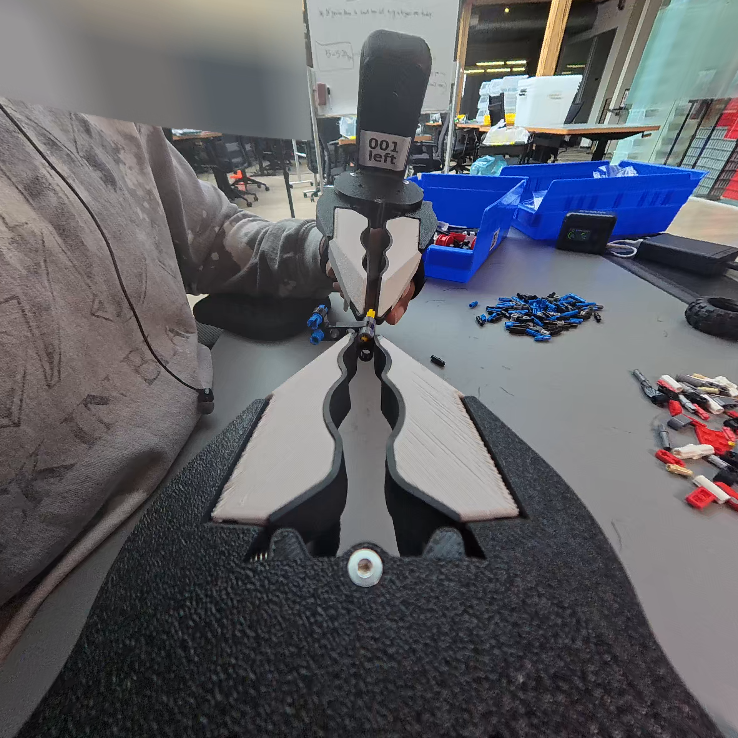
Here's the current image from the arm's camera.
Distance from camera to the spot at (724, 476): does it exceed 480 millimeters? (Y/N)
N.
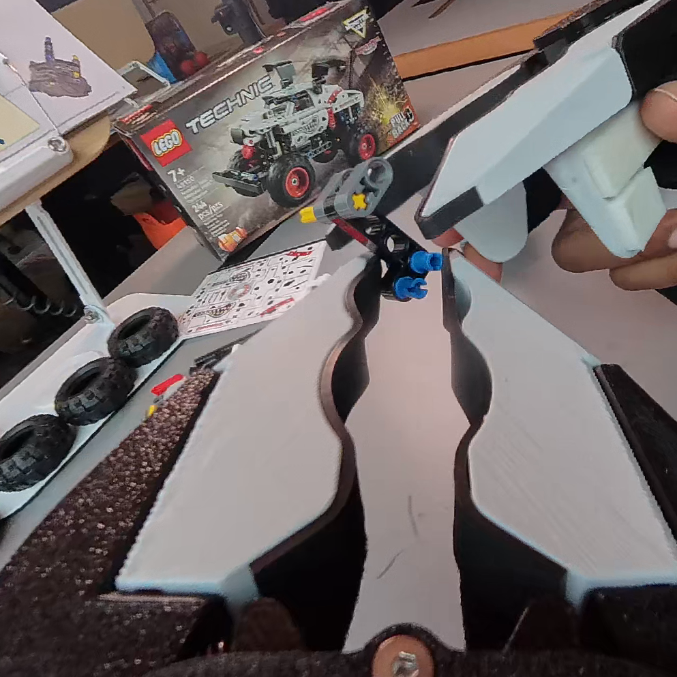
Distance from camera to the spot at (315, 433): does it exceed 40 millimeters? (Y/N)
Y.
